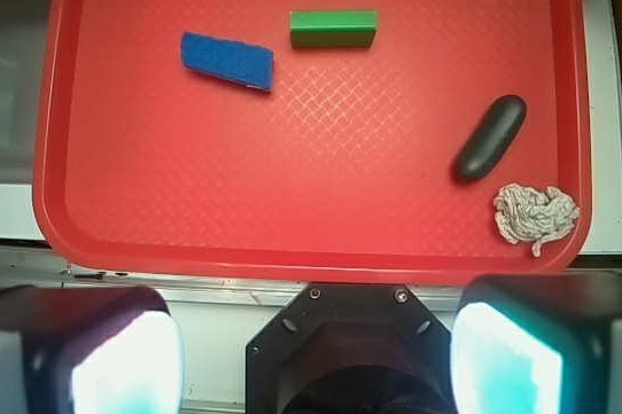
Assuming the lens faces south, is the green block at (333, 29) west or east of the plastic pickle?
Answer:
east
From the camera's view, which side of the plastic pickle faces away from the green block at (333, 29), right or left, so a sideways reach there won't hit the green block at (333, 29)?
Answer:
right
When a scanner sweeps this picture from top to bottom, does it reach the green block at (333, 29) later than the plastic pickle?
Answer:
no
